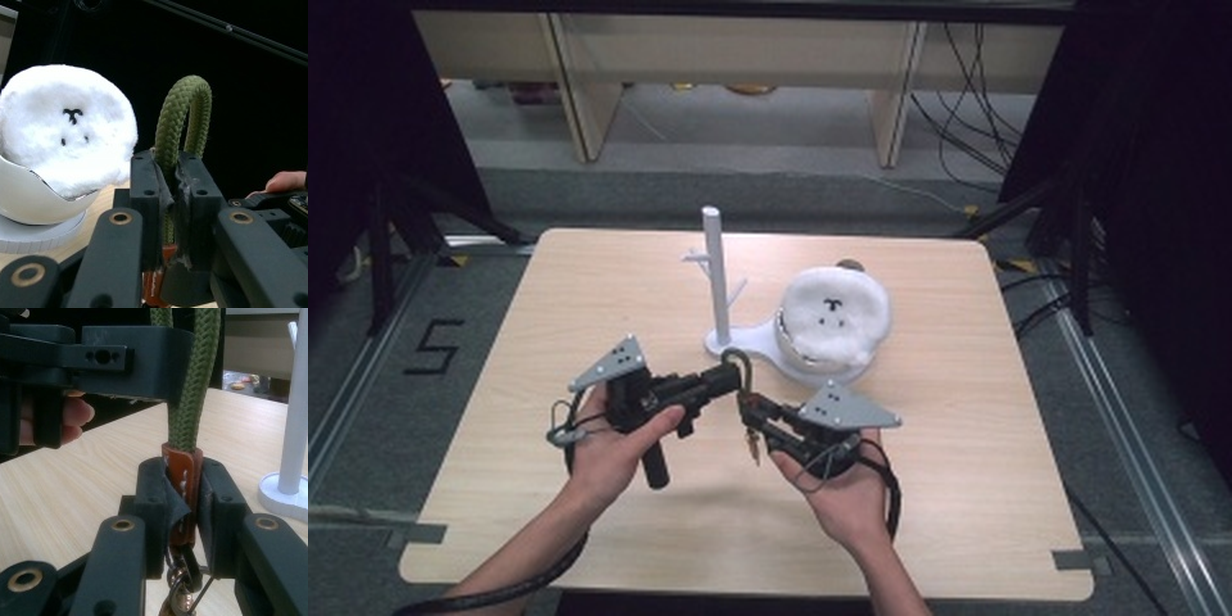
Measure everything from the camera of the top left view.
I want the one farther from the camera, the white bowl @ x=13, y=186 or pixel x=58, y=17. My answer is pixel x=58, y=17.
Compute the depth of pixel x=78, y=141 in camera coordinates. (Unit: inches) The depth is 10.8 in.
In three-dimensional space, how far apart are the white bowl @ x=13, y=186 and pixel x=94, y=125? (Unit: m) 0.101 m
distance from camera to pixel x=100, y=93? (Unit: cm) I'd estimate 28.7 cm.
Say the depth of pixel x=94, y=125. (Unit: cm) 28.6 cm.
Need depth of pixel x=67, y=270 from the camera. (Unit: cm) Depth: 6.4 cm.
